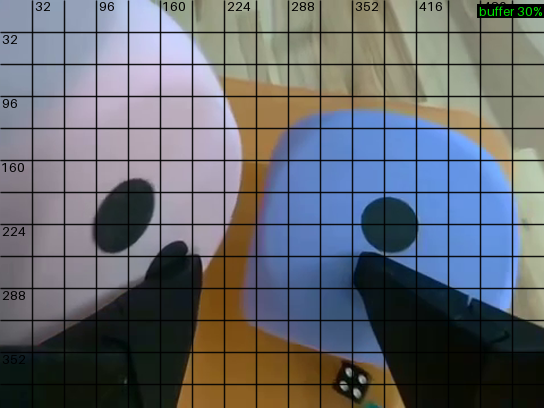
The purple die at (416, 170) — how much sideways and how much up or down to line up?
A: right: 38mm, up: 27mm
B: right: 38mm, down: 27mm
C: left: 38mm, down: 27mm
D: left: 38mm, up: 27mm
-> A: right: 38mm, up: 27mm
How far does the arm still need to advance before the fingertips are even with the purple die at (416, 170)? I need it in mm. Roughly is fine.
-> 8mm
